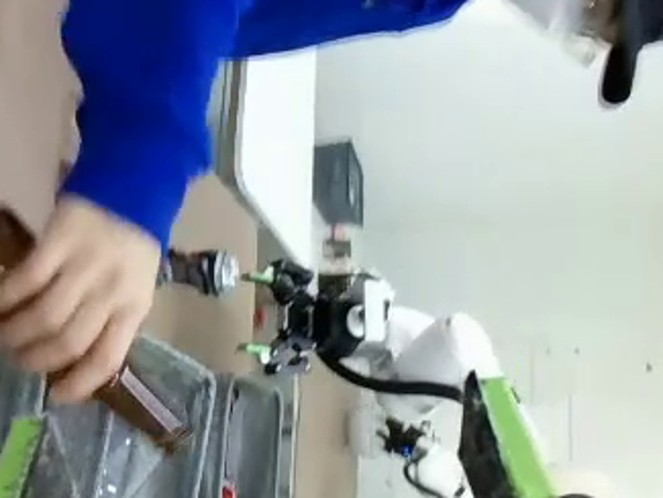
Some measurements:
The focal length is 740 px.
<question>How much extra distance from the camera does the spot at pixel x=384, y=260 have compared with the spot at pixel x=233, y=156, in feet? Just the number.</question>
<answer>8.2</answer>
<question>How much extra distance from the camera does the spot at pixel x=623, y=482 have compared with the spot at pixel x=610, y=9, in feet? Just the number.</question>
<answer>8.6</answer>
